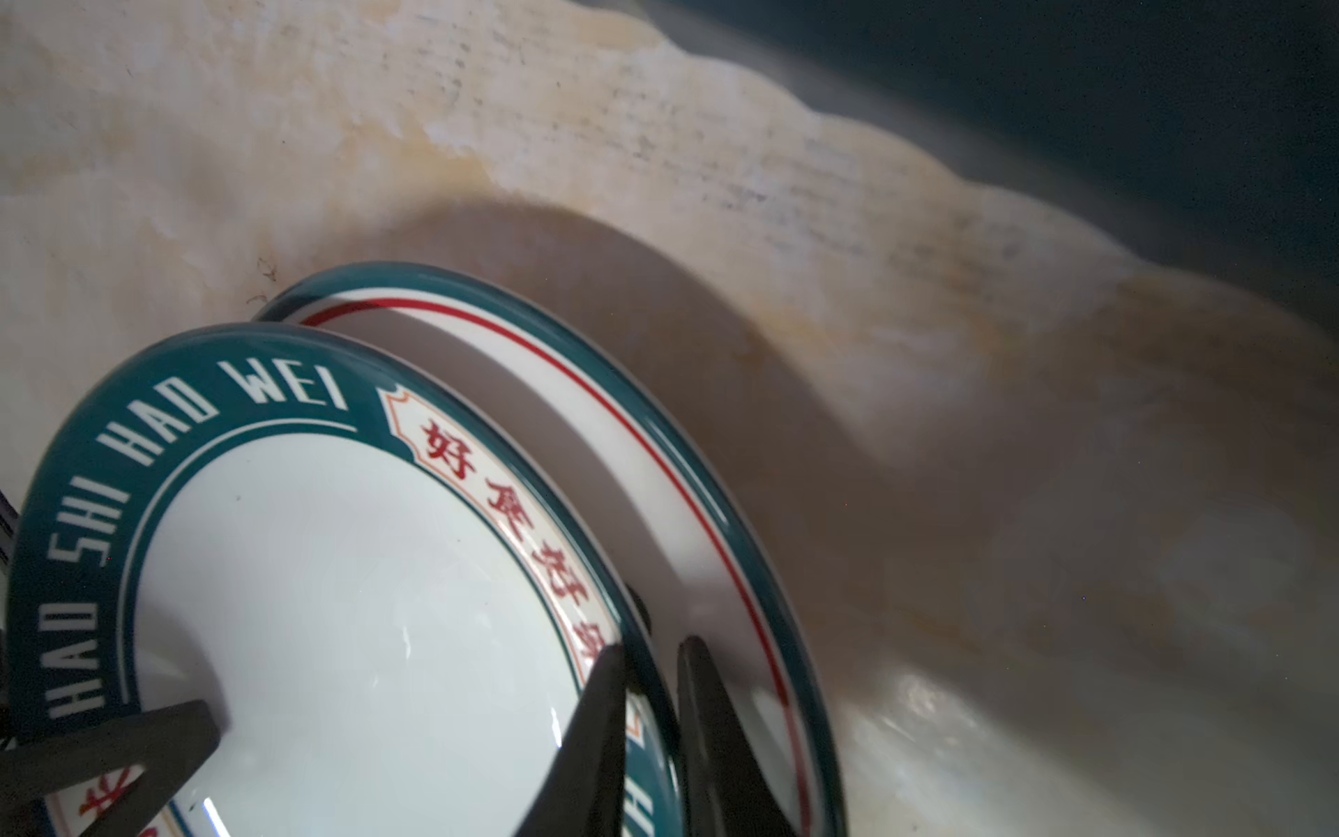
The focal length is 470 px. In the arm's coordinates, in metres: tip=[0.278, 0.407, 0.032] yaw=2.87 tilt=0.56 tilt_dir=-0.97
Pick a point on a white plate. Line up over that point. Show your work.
White plate: at (653, 503)
Where the gripper would land: (647, 666)
Gap right in the image ≈ 0.003 m
Gap up in the image ≈ 0.033 m
Image right, in the arm's axes = (cos(yaw), sin(yaw)) = (cos(2.87), sin(2.87)) = (-0.963, 0.268)
Image up, in the arm's axes = (-sin(yaw), cos(yaw)) = (-0.268, -0.963)
Move = gap right * image right + gap up * image up = 0.003 * (-0.963, 0.268) + 0.033 * (-0.268, -0.963) = (-0.012, -0.031) m
Target = tip + move = (0.278, 0.407) + (-0.012, -0.031) = (0.266, 0.376) m
Length of the move = sqrt((-0.012)^2 + (-0.031)^2) = 0.033 m
Lined up already (within 0.02 m)? 0.033 >= 0.02, so no
